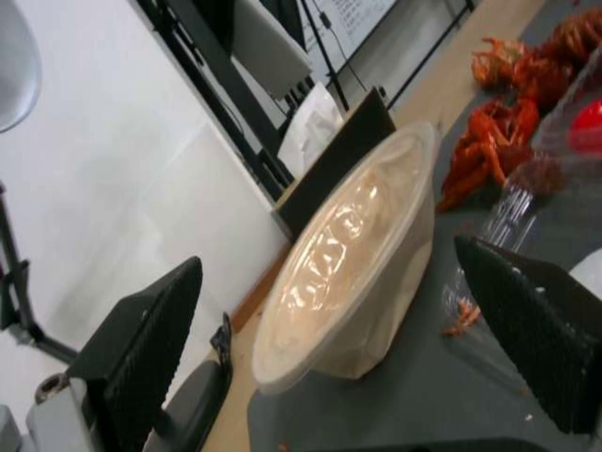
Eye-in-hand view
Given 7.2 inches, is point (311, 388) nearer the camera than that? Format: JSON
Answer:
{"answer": false}
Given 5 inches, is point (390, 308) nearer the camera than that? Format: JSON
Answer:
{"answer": false}
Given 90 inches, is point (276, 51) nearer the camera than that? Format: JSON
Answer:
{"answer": true}
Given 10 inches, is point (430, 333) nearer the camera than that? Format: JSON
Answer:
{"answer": true}
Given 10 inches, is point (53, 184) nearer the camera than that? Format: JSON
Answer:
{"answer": false}
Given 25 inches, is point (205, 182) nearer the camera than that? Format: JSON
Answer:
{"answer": true}
